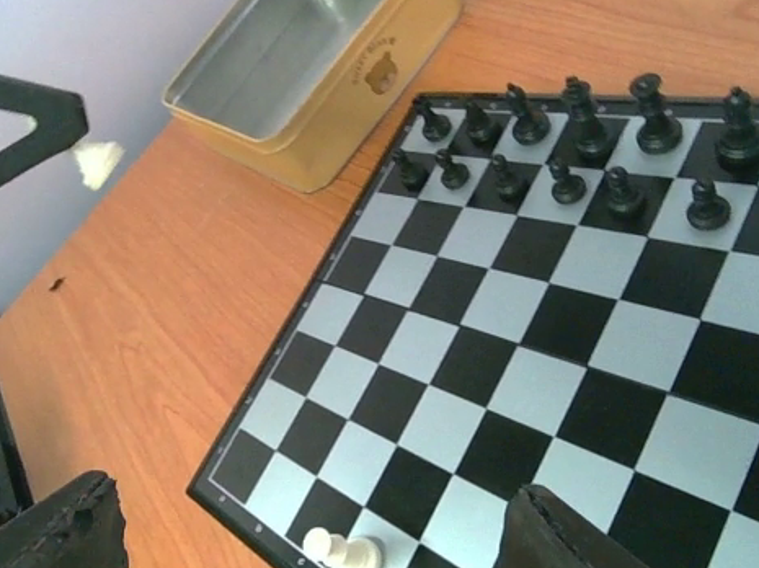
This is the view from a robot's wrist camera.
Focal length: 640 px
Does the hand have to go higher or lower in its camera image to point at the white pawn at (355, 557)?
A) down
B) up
A
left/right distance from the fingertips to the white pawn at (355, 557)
Right 0.016 meters.
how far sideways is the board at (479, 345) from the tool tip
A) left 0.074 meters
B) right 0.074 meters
B
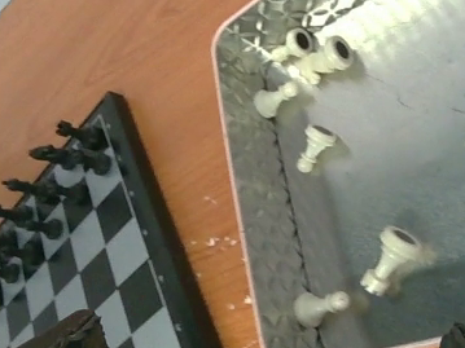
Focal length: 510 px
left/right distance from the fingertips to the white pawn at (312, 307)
Right 0.016 meters.
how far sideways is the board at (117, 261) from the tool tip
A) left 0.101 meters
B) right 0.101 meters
A
